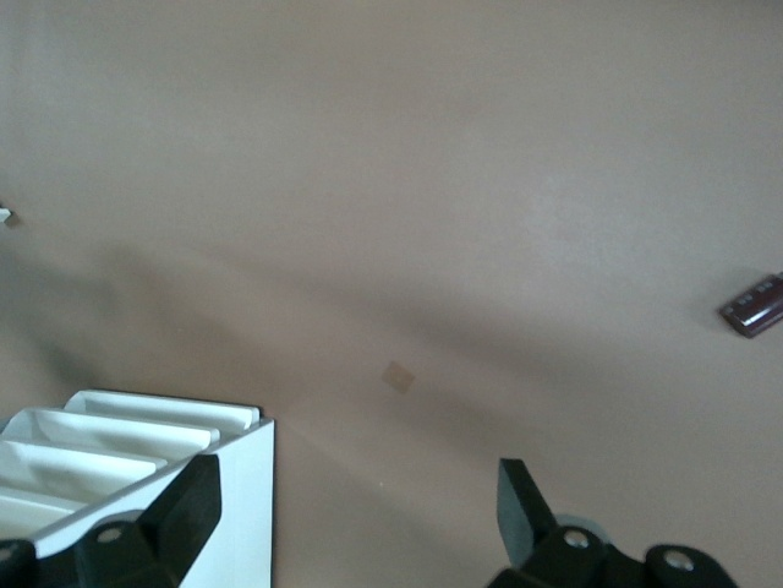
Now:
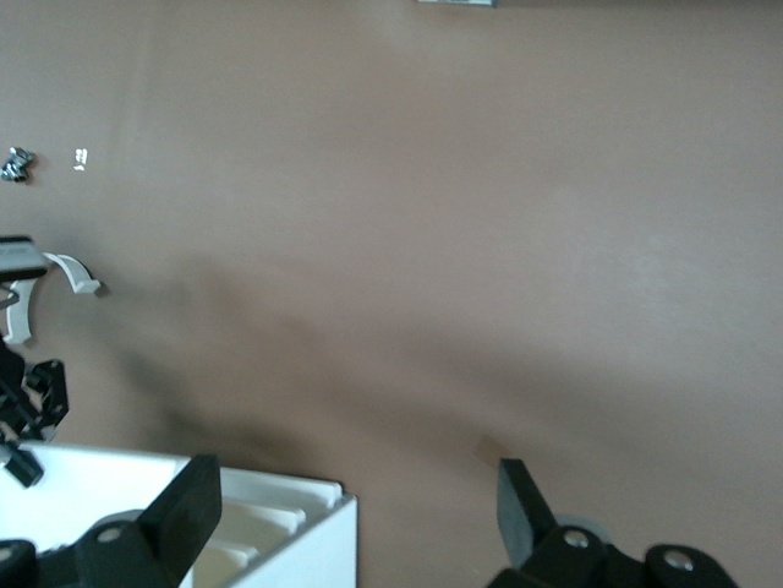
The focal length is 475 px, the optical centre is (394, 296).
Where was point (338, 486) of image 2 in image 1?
[255, 410]
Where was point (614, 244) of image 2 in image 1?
[515, 181]
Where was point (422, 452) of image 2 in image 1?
[336, 377]
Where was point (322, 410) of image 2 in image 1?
[242, 340]
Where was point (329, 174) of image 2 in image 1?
[249, 104]
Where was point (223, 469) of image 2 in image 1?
[145, 398]
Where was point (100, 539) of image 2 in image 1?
on the gripper
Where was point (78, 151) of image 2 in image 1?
out of view
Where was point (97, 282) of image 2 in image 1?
[7, 211]
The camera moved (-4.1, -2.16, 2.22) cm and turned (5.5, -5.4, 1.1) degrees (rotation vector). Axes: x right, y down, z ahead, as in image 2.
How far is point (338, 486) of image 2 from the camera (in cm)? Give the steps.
Same point in image 1: (255, 410)
Lens distortion: small
Corrected for the turn = (255, 410) rotated by (-5.5, 5.4, -1.1) degrees = (302, 459)
Shift in x = 302 − 338 = -36 px
Pixels from centre = 302 − 394 = -92 px
Depth = (focal length × move right − pixels from centre × move ahead) / shift = (475 × (-4.1) − (-92) × 2.22) / (-36) = (-1947.5 − (-204.24)) / (-36) = -1743.26 / (-36) = 48.4 cm
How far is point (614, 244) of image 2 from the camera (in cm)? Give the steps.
Same point in image 1: (515, 181)
Lens distortion: small
Corrected for the turn = (515, 181) rotated by (-5.5, 5.4, -1.1) degrees = (559, 223)
Shift in x = 559 − 614 = -55 px
Pixels from centre = 559 − 394 = 165 px
Depth = (focal length × move right − pixels from centre × move ahead) / shift = (475 × (-4.1) − 165 × 2.22) / (-55) = (-1947.5 − 366.3) / (-55) = -2313.8 / (-55) = 42.1 cm
